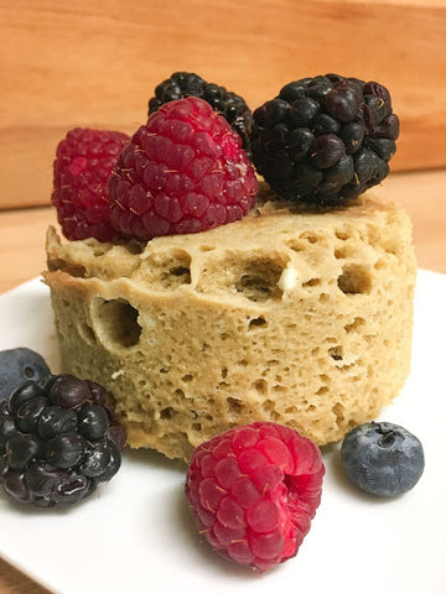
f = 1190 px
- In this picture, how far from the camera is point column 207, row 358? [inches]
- 9 in, roughly.
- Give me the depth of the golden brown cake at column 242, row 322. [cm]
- It's 22 cm away.
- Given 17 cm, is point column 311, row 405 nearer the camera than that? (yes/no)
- no
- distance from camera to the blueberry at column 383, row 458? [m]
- Roughly 0.22 m.
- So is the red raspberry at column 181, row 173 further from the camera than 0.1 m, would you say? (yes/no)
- yes
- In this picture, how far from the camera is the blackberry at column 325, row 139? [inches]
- Depth: 9 in.
